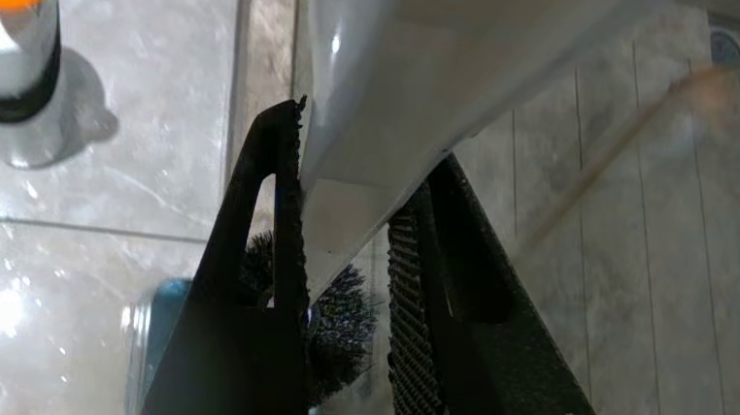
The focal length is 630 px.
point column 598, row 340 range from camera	67.1 cm
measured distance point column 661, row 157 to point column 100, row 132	62.3 cm
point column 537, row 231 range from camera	66.9 cm
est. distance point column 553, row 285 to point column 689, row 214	21.3 cm
